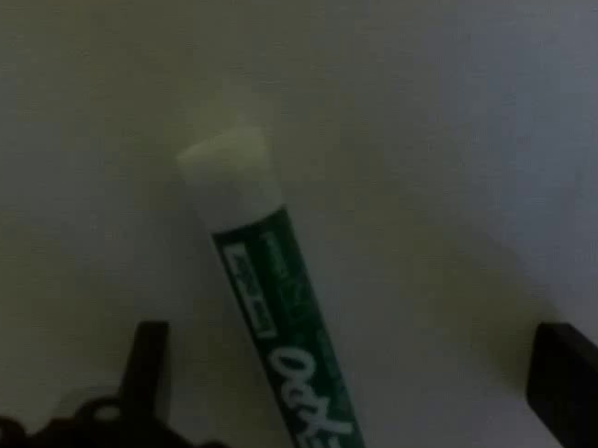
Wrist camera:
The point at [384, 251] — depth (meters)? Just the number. 0.156
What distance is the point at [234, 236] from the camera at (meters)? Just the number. 0.140
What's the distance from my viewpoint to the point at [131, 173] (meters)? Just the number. 0.147
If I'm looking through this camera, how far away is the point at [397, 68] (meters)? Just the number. 0.147
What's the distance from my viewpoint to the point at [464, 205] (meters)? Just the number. 0.155
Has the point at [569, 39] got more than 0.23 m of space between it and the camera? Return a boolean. False
